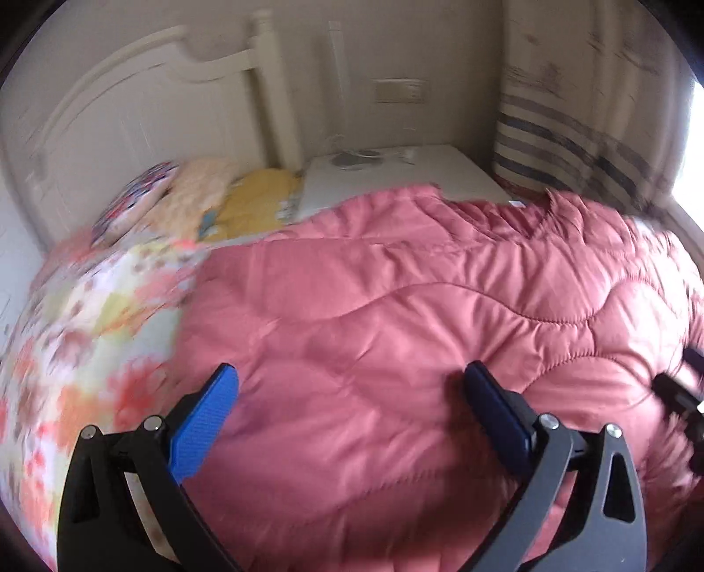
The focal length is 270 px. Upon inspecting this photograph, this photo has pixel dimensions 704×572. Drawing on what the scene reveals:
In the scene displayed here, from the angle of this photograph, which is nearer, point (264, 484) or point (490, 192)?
point (264, 484)

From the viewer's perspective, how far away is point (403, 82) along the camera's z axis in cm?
67.8

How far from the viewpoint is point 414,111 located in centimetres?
75.2

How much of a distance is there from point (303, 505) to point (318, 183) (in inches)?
28.90

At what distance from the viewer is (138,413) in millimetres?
149

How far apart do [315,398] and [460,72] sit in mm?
1016

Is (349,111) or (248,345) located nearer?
(248,345)

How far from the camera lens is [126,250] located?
241mm

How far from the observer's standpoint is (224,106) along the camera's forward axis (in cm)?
64.9

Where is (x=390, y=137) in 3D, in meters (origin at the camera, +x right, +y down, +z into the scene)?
(0.138, -0.519, 0.816)

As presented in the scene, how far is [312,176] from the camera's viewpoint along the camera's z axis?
0.744 metres

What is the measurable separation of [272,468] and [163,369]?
0.155 meters

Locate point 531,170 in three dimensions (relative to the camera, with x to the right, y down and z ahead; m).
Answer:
(0.486, -0.321, 0.560)

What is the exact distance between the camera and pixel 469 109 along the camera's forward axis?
0.736 meters

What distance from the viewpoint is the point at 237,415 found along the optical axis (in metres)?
0.102

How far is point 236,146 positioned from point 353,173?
41.5 cm

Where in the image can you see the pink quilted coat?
(418,330)

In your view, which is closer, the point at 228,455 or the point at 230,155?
the point at 228,455

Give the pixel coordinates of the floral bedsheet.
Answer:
(79, 343)
